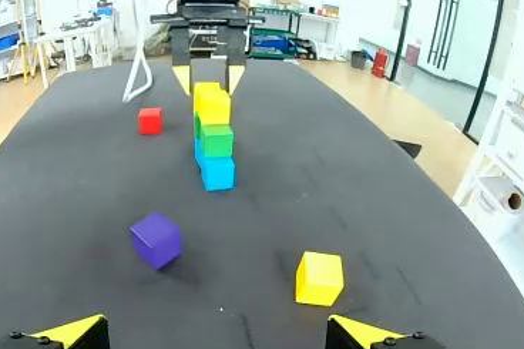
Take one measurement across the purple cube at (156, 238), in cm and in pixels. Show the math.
True span: about 3.9 cm
Endpoints: (144, 219), (171, 260)
Span in pixels = sqrt((171 - 144)^2 + (260 - 219)^2) = 49 px
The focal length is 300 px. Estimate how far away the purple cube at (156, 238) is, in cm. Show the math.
Depth = focal length * true span / span in pixels = 300 * 3.9 / 49 = 23.9 cm
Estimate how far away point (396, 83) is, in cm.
345.9
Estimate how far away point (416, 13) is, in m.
2.821
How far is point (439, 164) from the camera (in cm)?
190.0
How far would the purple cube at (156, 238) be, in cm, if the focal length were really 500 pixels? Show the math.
Depth = focal length * true span / span in pixels = 500 * 3.9 / 49 = 39.8 cm
